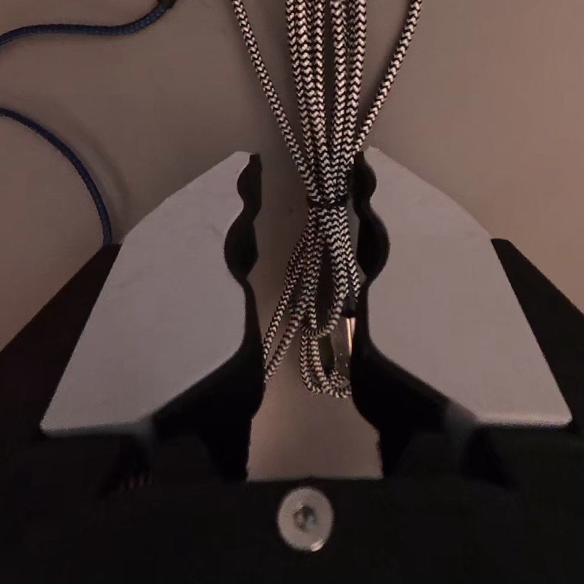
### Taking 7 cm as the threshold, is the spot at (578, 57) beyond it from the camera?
Yes

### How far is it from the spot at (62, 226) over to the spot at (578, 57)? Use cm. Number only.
22.3

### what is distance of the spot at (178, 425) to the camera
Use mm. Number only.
72

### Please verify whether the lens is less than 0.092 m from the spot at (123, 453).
Yes

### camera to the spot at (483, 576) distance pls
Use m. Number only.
0.053

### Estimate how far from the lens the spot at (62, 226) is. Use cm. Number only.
22.8

